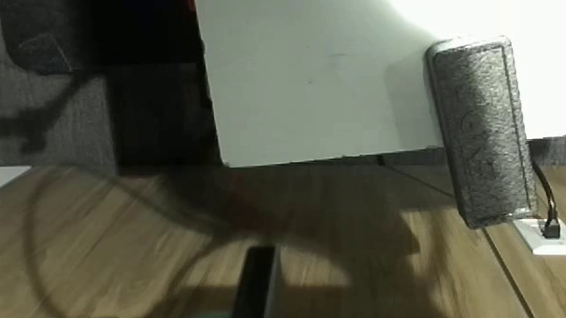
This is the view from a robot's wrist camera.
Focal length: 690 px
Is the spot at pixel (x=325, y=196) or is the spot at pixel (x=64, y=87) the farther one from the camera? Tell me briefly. Farther: the spot at pixel (x=64, y=87)
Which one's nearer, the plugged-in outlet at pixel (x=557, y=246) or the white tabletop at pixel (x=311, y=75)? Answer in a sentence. The white tabletop is the nearer one.
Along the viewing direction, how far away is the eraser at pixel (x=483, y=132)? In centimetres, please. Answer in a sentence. Its depth is about 44.4 centimetres.
